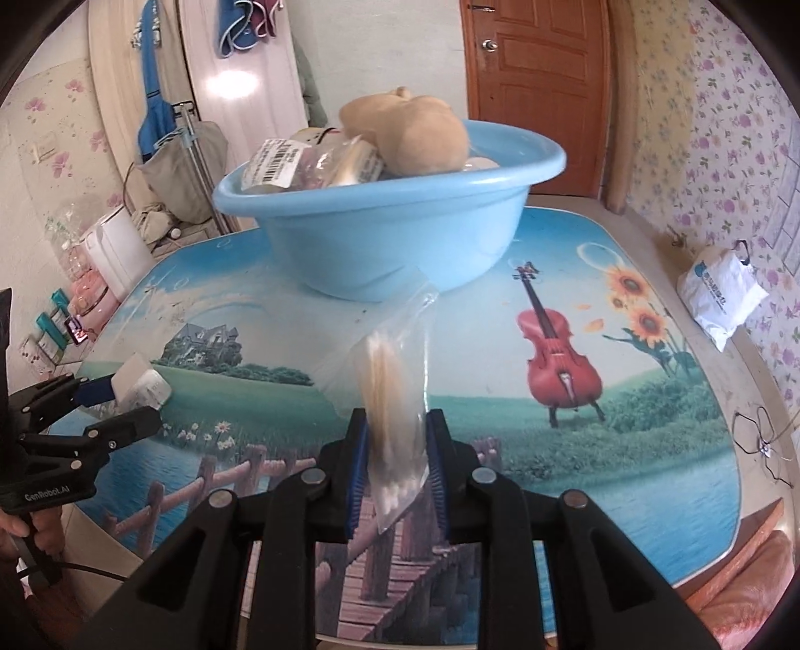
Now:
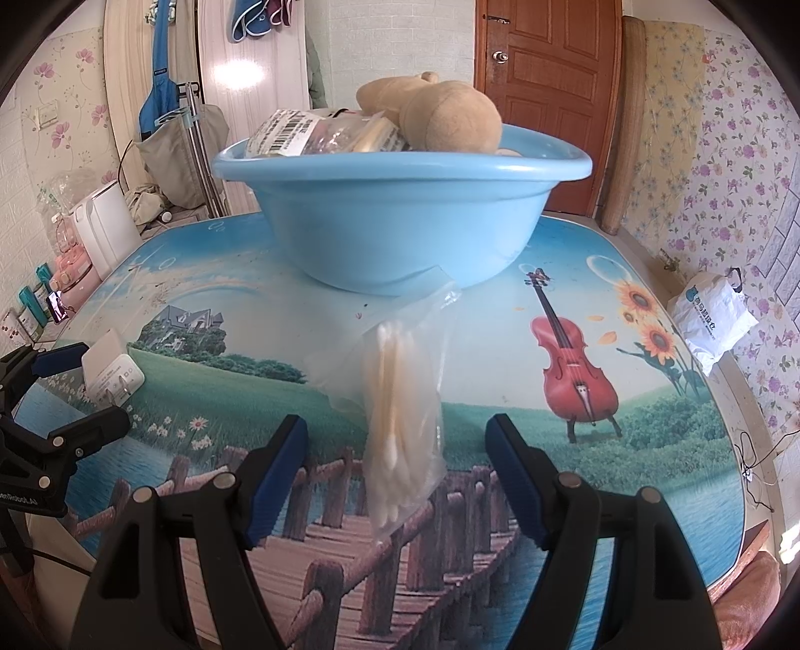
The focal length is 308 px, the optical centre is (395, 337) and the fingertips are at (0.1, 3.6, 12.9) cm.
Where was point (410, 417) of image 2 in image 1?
[398, 416]
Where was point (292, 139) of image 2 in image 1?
[282, 169]
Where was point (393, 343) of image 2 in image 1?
[380, 352]
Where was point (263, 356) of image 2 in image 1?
[275, 364]
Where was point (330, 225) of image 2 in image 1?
[322, 245]
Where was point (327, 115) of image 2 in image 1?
[313, 139]
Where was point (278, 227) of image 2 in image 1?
[277, 247]
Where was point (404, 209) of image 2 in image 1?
[385, 228]
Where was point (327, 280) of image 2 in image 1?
[327, 290]
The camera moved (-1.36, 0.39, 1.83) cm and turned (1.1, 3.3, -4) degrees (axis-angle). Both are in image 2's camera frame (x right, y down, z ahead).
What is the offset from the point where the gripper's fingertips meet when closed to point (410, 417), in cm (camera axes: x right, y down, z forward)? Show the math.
In image 1: (398, 416)
Lens distortion: small
Without the rotation = (398, 416) rotated by (-1.1, -3.3, 4) degrees = (374, 422)
Parallax in x = 374 - 410 = -36 px
Pixels from centre = 374 - 395 = -21 px
Depth = (focal length · move right - pixels from centre · move ahead) / parallax = (308 · (-1.36) - (-21) · 1.83) / (-36) = (-418.88 - (-38.43)) / (-36) = -380.45 / (-36) = 10.6 cm
Right of the camera = (x - centre x) · depth / focal length = (410 - 395) · 10.6 / 308 = 0.5 cm
Down from the camera = (y - centre y) · depth / focal length = (417 - 337) · 10.6 / 308 = 2.8 cm
From the fingertips = (right, down, depth) - fingertips = (0.5, 2.8, 10.6) - (0.1, 3.6, 12.9) = (0.4, -0.8, -2.3) cm
Between the fingers? maybe
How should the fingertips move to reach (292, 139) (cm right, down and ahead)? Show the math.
In image 1: (282, 169)
Lens distortion: too large to triangulate
Depth by eye ≈ 12.6 cm
Right of the camera ≈ -5.2 cm
Down from the camera ≈ -10.1 cm
From the fingertips = (right, down, depth) - fingertips = (-5.2, -10.1, 12.6) - (0.1, 3.6, 12.9) = (-5.3, -13.7, -0.3) cm
Between the fingers? no
